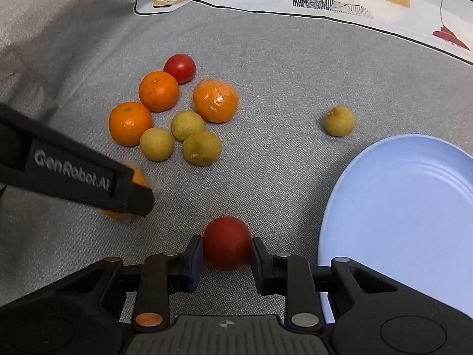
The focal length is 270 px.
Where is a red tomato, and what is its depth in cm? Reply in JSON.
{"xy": [226, 243], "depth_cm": 13.8}
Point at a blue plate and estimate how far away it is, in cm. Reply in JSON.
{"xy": [417, 226], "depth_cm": 16.4}
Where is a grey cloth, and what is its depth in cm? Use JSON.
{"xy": [265, 60], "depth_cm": 26.6}
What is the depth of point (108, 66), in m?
0.29
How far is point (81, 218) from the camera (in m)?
0.20
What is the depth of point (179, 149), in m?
0.22
